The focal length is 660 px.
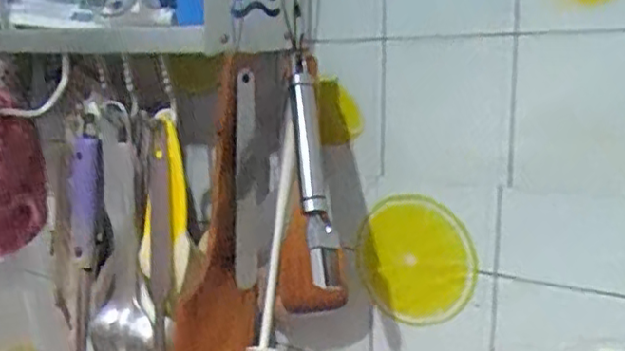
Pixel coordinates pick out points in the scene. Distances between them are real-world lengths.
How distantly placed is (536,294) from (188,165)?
12.94 inches

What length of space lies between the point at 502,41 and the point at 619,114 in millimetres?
92

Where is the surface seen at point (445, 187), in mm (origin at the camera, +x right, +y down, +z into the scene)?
(100, 9, 490)

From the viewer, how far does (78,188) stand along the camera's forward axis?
60.8 centimetres

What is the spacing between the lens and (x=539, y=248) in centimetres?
45.7

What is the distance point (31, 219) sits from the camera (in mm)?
576

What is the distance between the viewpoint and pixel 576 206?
17.44 inches

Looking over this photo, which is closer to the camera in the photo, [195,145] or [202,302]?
[202,302]

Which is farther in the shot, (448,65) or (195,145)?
(195,145)

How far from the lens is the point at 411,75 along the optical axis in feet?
1.638

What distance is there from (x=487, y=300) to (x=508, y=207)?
72 millimetres

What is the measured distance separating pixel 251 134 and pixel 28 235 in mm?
241

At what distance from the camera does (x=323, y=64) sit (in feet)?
1.728

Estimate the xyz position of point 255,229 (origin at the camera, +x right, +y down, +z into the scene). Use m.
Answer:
(-0.043, 0.041, 0.496)

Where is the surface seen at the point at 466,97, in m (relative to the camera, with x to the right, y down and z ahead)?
(0.112, -0.057, 0.476)

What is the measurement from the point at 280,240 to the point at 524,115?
201mm

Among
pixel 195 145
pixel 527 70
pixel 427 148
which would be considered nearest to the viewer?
pixel 527 70

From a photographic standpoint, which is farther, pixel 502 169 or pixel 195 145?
pixel 195 145

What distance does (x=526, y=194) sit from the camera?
1.506 ft

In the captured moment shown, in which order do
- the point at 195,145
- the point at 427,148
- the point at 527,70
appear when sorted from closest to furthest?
the point at 527,70 < the point at 427,148 < the point at 195,145

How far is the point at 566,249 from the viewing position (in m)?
0.449

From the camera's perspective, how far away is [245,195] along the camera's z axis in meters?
0.500

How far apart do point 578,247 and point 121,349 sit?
353 millimetres
